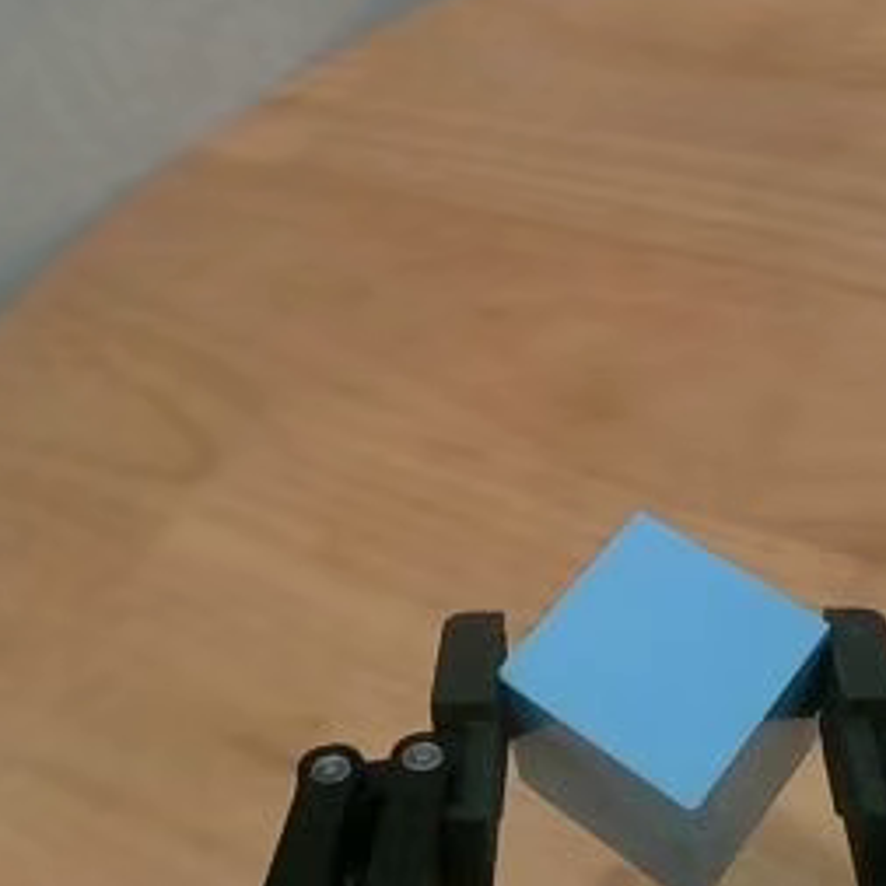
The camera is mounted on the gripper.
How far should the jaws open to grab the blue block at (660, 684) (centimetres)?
roughly 3.8 cm

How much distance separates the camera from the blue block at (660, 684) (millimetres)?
About 160 mm.

